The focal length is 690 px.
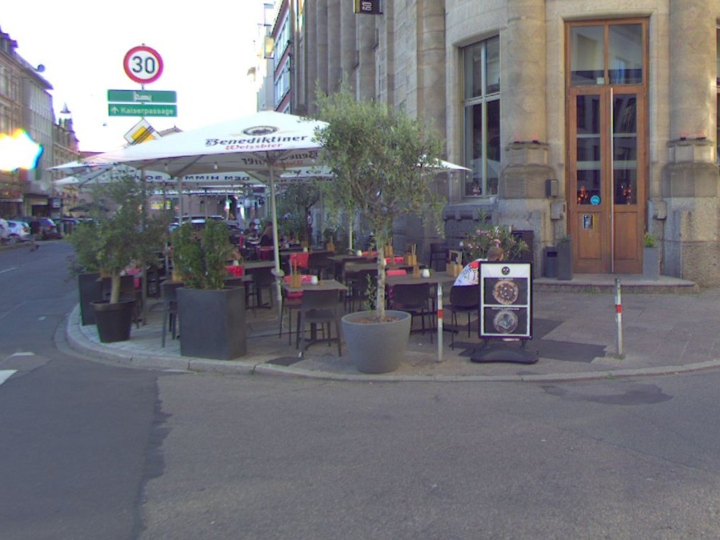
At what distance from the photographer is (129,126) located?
36.4ft

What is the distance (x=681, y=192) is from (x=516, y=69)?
4061 mm

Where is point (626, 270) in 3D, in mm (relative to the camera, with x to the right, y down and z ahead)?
(5443, 35, 13565)

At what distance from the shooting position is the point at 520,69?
1359cm

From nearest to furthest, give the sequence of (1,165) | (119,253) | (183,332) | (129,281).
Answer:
(183,332), (119,253), (129,281), (1,165)

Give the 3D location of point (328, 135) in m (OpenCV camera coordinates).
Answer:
(-0.30, -1.30, 7.02)

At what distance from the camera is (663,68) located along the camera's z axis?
510 inches

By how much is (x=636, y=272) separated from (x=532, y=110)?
3.77 meters

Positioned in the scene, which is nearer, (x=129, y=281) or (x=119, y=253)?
(x=119, y=253)

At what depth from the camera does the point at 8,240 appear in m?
42.2

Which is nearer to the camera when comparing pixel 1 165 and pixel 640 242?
pixel 640 242

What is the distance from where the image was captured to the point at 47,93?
3342 inches

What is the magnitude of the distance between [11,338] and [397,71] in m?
11.9

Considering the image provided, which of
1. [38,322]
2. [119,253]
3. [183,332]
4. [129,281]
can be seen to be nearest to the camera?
[183,332]

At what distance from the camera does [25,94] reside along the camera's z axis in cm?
7544

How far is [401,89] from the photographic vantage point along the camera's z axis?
18.9 m

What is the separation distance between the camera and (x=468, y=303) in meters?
8.66

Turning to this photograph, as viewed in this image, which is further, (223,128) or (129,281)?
(129,281)

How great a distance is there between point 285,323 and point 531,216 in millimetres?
5781

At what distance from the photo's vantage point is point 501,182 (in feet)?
46.3

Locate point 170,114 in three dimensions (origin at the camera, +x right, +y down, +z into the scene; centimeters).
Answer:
(-288, -234, 1117)

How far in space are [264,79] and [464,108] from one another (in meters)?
57.3

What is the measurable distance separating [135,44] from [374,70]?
13.6 metres
